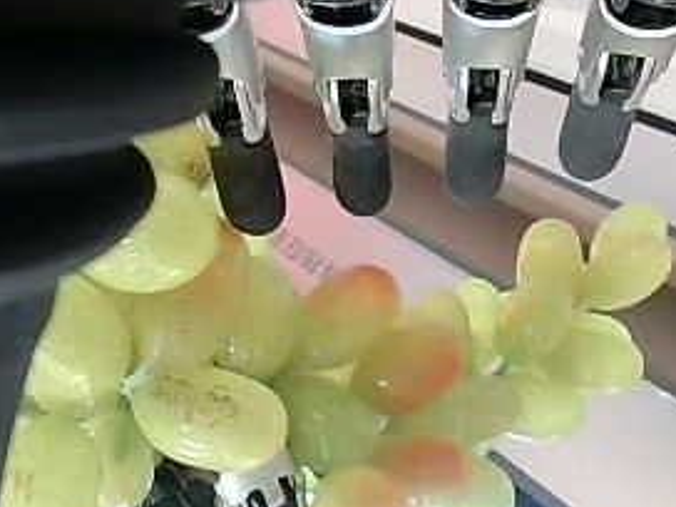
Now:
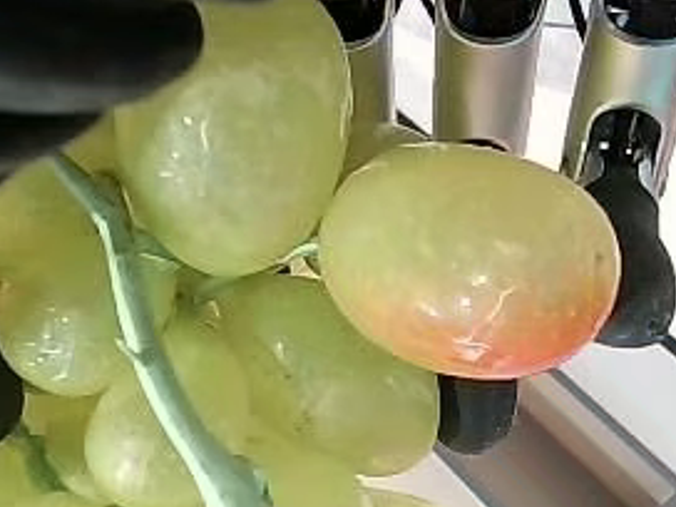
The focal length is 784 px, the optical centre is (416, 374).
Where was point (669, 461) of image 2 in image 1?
out of view
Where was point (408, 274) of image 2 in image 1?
moved
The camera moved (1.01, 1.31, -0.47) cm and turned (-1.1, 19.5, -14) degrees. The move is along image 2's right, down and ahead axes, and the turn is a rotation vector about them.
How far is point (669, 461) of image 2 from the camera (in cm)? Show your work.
In image 1: out of view, so can't triangulate
Estimated depth ~ 146.1 cm
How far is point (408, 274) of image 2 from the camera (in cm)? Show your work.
In image 1: it moved, so can't triangulate
Estimated depth ~ 9.5 cm
